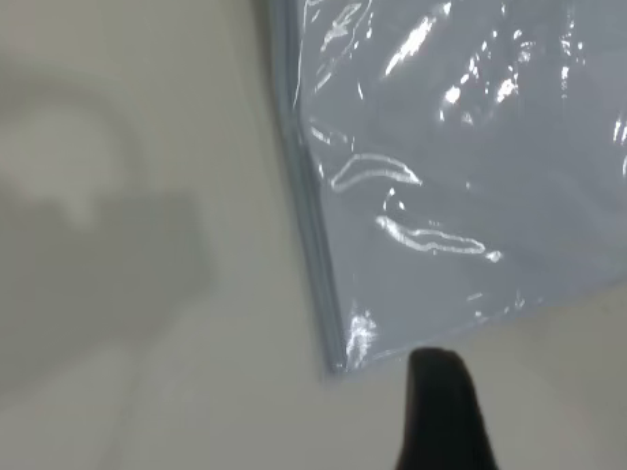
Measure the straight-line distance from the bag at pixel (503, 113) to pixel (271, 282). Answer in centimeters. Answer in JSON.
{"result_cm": 13.8}

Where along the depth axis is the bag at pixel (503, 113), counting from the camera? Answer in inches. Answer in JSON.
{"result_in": 15.5}

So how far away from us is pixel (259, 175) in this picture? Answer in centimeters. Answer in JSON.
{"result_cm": 35.1}

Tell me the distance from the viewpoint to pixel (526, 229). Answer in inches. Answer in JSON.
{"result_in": 16.1}

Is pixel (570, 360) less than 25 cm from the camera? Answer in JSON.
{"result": false}

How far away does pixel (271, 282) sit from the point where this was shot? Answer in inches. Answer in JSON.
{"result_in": 14.1}

